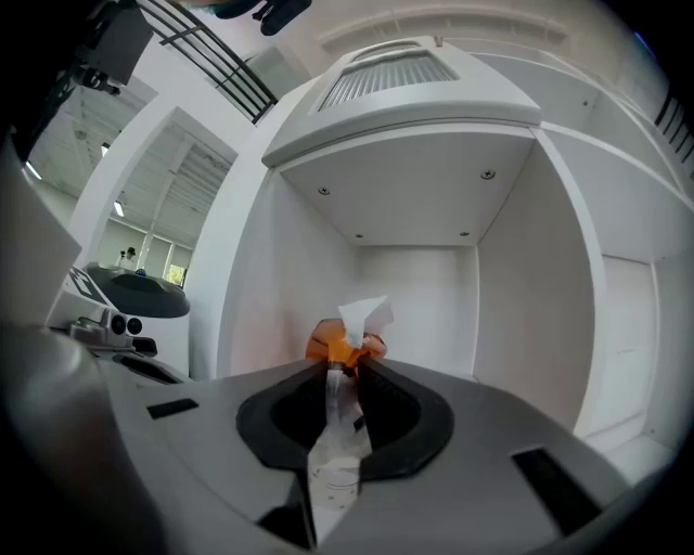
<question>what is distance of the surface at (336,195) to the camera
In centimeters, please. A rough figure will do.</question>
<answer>20 centimeters.</answer>
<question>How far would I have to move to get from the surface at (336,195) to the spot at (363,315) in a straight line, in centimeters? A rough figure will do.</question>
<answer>17 centimeters.</answer>
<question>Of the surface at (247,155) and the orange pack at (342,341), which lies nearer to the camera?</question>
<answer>The orange pack at (342,341).</answer>
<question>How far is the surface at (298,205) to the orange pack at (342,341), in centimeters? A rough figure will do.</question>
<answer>18 centimeters.</answer>
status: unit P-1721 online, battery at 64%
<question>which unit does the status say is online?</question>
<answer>the unit online is P-1721.</answer>
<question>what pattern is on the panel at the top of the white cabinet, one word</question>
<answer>ridged</answer>
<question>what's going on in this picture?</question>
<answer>a gripper is holding a crinkly orange and clear packet in front of an empty white cubby, with a bright room visible off to the left.</answer>
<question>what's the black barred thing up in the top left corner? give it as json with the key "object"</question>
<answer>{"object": "railing"}</answer>
